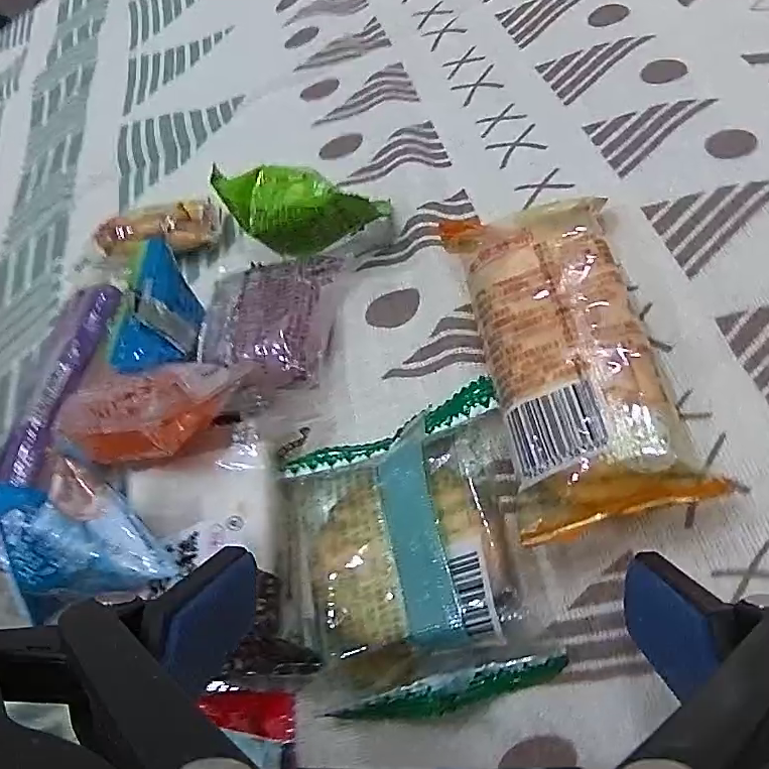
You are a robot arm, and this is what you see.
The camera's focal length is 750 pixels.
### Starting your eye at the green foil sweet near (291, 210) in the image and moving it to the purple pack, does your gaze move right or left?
left

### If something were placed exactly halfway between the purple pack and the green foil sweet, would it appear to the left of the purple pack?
no

